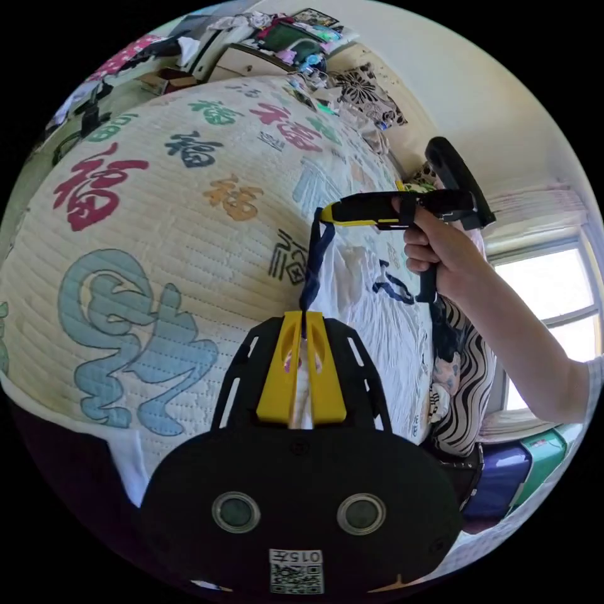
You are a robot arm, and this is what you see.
Which lies at a shorter distance from the camera: the spot at 375,156 or the spot at 346,360?
Answer: the spot at 346,360
What's the range from the camera to the spot at 358,402? No need to be exact.
Answer: 64 millimeters
quick check: the spot at 402,369 or the spot at 167,218 closer to cam?
Answer: the spot at 167,218
the camera and the spot at 278,170 more than 90 millimeters apart?
Answer: yep
From this vantage point, how far off is the spot at 301,155? No need to be exact.
Answer: 254 millimeters
Can you measure the spot at 346,360 to the spot at 358,402? No need to be exact.
Answer: 22 millimeters
Between the spot at 167,218 and the spot at 375,156, how far is it? No need to be exact.
Answer: 1094 millimeters
